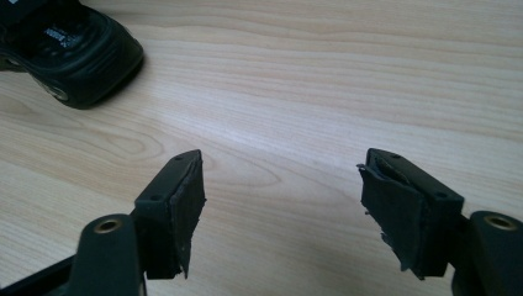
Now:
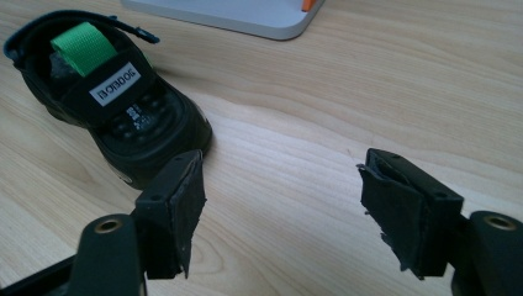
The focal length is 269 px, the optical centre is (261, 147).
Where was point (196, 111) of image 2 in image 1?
[121, 27]
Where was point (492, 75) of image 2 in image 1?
out of view
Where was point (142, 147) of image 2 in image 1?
[70, 59]
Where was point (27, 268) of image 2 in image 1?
out of view
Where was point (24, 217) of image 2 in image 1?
out of view
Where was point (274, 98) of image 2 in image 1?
[200, 16]
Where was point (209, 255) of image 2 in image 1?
[148, 145]
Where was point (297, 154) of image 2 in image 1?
[223, 55]
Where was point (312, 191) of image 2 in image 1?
[237, 80]
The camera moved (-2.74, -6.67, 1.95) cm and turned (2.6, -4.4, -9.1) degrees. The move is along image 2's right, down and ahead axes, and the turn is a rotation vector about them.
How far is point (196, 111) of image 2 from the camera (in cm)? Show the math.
Same point in image 1: (121, 27)
Lens distortion: small
With the camera's turn undone = (121, 27) rotated by (-2.6, 4.4, 9.1) degrees = (167, 27)
Shift in y = 27 − 111 = -84 px
Pixels from centre = 27 − 147 = -120 px
Depth = (focal length × move down − pixels from centre × move ahead) / shift = (269 × (-6.67) − (-120) × 1.95) / (-84) = (-1794.23 − (-234)) / (-84) = -1560.23 / (-84) = 18.6 cm
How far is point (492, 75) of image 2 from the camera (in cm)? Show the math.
Same point in image 1: out of view, so can't triangulate
Depth by eye ≈ 20.1 cm
